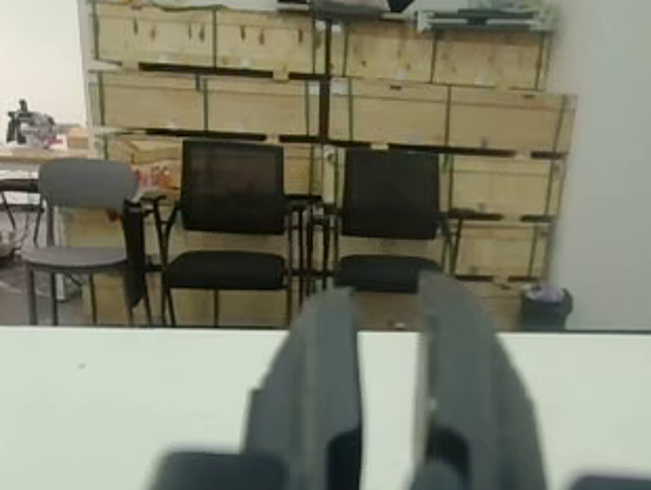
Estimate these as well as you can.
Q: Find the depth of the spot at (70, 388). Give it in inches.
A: ~20.1 inches
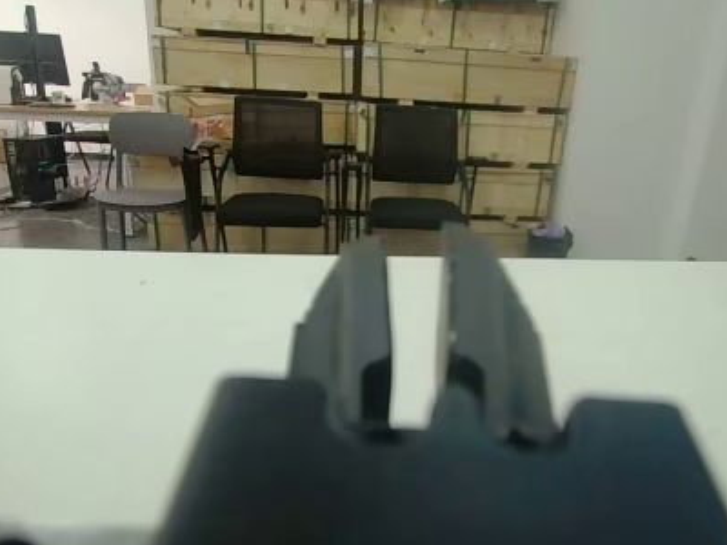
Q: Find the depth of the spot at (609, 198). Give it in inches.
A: ~107.3 inches
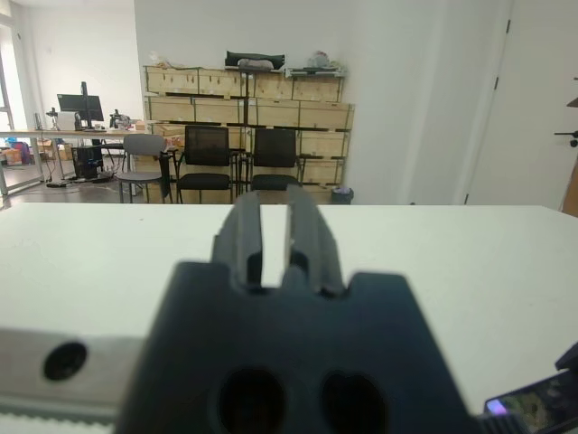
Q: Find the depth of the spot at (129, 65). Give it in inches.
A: ~152.1 inches
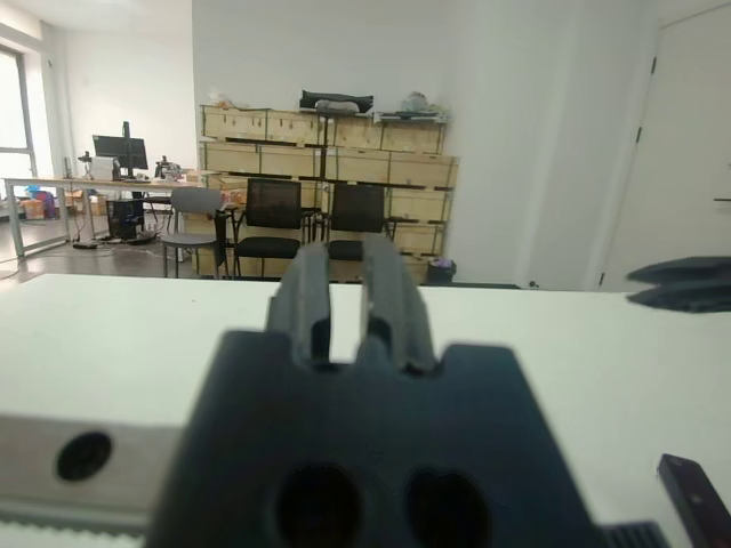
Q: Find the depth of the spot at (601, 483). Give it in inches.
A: ~9.9 inches
